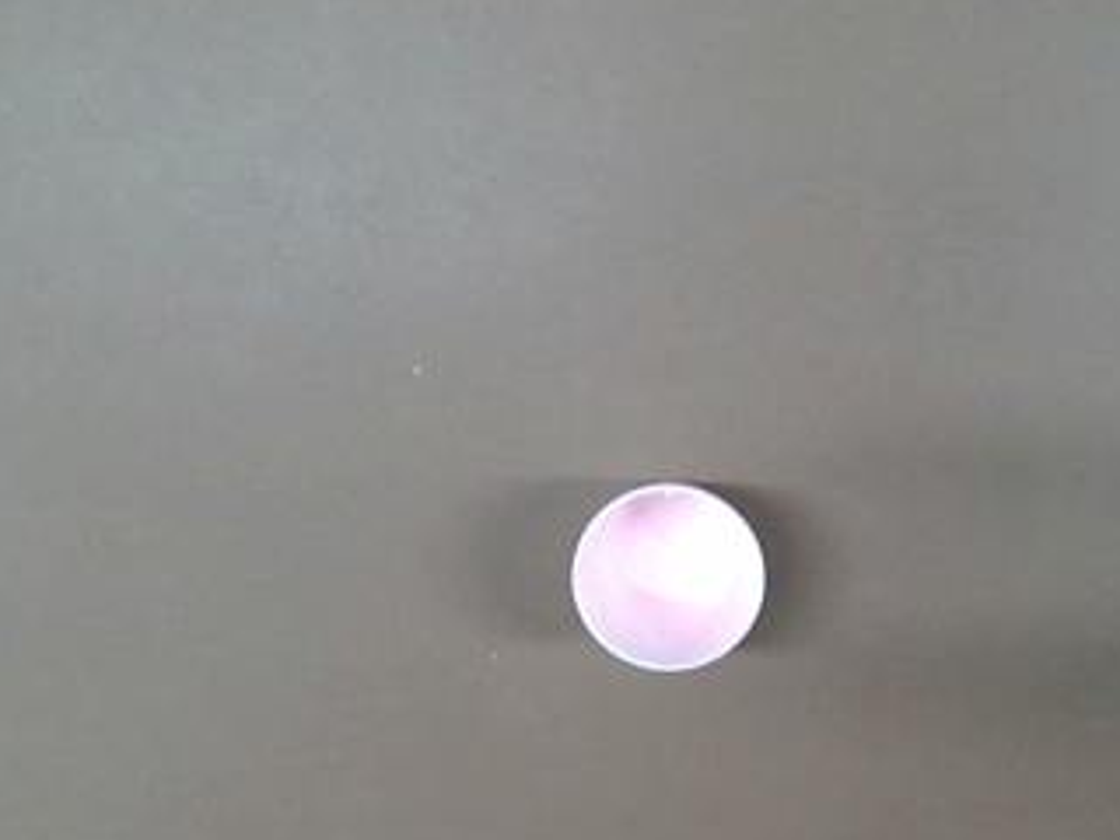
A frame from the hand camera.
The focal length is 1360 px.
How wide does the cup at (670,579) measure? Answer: 8.6cm
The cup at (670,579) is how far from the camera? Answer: 62.8cm
